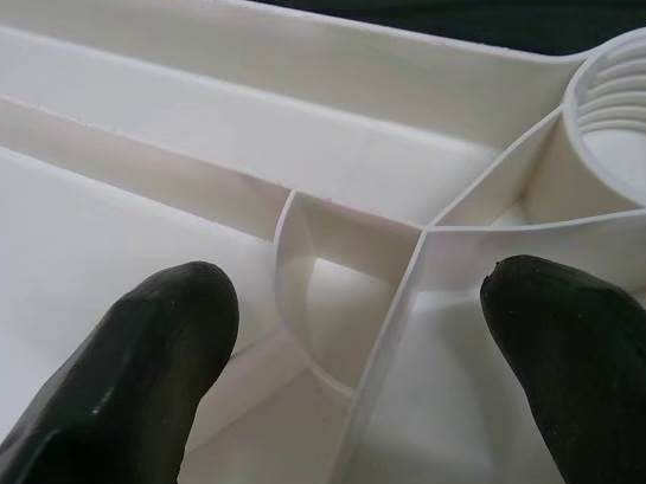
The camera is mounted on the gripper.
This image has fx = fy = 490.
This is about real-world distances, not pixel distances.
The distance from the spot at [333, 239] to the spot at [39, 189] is 10.4 centimetres.
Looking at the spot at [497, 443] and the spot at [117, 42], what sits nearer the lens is the spot at [497, 443].
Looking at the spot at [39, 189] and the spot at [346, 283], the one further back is the spot at [39, 189].
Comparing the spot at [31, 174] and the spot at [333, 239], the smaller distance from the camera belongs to the spot at [333, 239].
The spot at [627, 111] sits 12.7 centimetres from the camera.
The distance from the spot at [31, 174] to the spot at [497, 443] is 16.2 centimetres.
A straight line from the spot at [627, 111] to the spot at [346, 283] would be 8.7 centimetres long.
